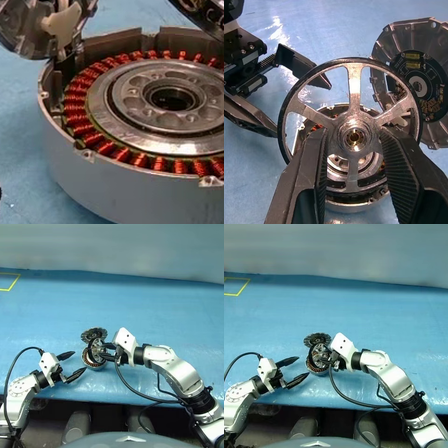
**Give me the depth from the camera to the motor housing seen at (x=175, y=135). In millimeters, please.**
About 131 mm.

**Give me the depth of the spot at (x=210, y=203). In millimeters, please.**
About 112 mm.

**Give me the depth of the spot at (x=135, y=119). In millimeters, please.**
About 135 mm.

